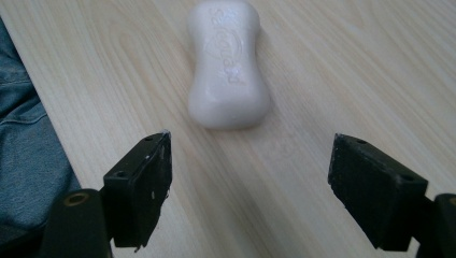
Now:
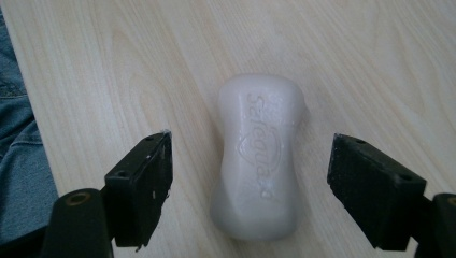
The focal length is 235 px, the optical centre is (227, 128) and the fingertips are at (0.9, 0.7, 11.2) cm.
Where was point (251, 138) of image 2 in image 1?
[215, 40]
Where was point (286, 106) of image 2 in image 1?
[242, 14]
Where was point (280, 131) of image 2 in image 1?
[238, 32]
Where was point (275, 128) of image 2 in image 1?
[235, 30]
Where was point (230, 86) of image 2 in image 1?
[194, 9]
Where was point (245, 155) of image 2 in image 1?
[212, 53]
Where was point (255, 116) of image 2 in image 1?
[217, 24]
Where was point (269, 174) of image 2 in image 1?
[234, 64]
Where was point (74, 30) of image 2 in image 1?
out of view
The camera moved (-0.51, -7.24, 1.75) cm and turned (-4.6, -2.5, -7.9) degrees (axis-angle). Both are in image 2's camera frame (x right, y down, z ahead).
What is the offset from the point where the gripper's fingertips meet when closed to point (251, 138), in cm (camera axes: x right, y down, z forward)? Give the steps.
Same point in image 1: (215, 40)
Lens distortion: small
Without the rotation = (215, 40) rotated by (4.6, 2.5, 7.9) degrees = (239, 18)
Shift in y = 18 - 138 = -120 px
Pixels from centre = 18 - 128 = -110 px
Depth = (focal length · move down - pixels from centre · move ahead) / shift = (235 · (-7.24) - (-110) · 1.75) / (-120) = (-1701.4 - (-192.5)) / (-120) = -1508.9 / (-120) = 12.6 cm
Right of the camera = (x - centre x) · depth / focal length = (251 - 227) · 12.6 / 235 = 1.3 cm
Down from the camera = (y - centre y) · depth / focal length = (138 - 128) · 12.6 / 235 = 0.5 cm
Offset = (right, down, depth) - fingertips = (1.3, 0.5, 12.6) - (0.9, 0.7, 11.2) = (0.4, -0.2, 1.4) cm
Between the fingers? maybe
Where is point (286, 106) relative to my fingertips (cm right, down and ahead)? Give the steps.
Same point in image 1: (242, 14)
Lens distortion: small
Without the rotation = (242, 14) rotated by (4.6, 2.5, 7.9) degrees = (271, -7)
Shift in y = -7 - 106 = -113 px
Pixels from centre = -7 - 128 = -135 px
Depth = (focal length · move down - pixels from centre · move ahead) / shift = (235 · (-7.24) - (-135) · 1.75) / (-113) = (-1701.4 - (-236.25)) / (-113) = -1465.15 / (-113) = 13.0 cm
Right of the camera = (x - centre x) · depth / focal length = (286 - 227) · 13.0 / 235 = 3.3 cm
Down from the camera = (y - centre y) · depth / focal length = (106 - 128) · 13.0 / 235 = -1.2 cm
Offset = (right, down, depth) - fingertips = (3.3, -1.2, 13.0) - (0.9, 0.7, 11.2) = (2.4, -1.9, 1.8) cm
Between the fingers? no
